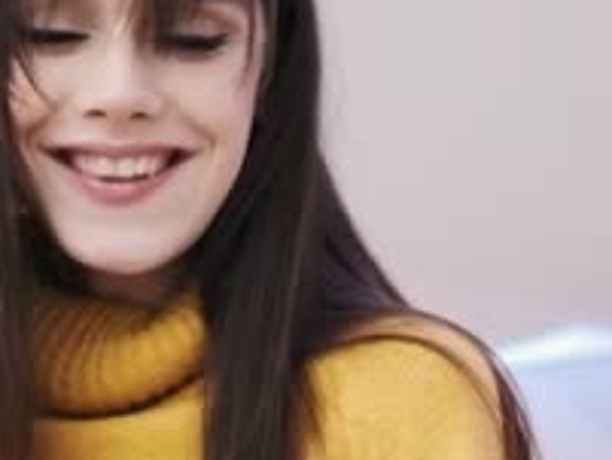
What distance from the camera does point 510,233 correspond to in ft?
25.1

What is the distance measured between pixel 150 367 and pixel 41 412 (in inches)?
2.9

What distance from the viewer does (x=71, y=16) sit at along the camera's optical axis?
1.24m

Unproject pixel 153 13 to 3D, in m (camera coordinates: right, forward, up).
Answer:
(-0.08, 1.22, 0.12)

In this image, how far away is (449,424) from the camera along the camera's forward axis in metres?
1.21

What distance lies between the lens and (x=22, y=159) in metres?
1.28

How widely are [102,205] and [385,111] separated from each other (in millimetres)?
5388

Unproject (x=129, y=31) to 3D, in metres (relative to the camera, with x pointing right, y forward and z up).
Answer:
(-0.10, 1.22, 0.11)

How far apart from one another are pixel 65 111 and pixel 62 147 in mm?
25

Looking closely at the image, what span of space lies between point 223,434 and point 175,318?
0.29 ft

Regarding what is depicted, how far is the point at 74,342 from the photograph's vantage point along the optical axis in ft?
4.22

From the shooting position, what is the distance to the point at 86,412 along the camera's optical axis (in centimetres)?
129

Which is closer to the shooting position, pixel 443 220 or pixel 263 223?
pixel 263 223

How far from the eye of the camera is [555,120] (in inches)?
261

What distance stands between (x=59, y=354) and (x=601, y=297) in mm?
7440

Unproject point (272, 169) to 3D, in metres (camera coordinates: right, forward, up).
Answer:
(-0.02, 1.31, 0.04)

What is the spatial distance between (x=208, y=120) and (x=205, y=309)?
0.12m

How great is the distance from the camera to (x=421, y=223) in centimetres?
754

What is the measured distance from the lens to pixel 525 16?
19.8ft

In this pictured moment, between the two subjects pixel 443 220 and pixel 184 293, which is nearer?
pixel 184 293
